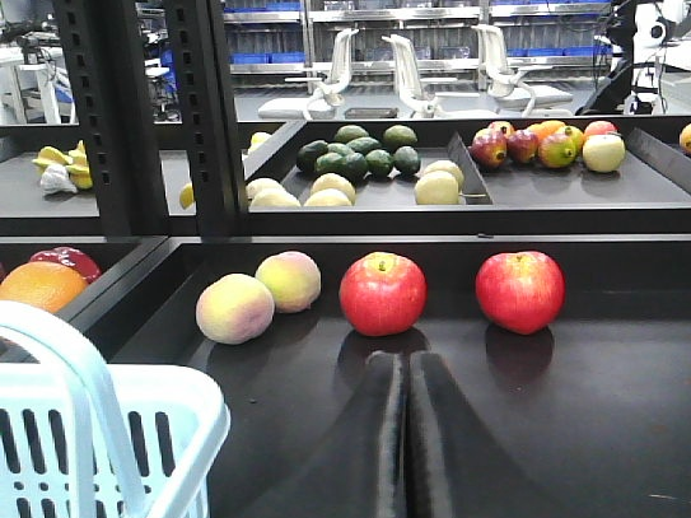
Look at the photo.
the dark red apple at 518,284 camera range: 67.5 cm
the dark red apple at 518,284 span across: 9.5 cm
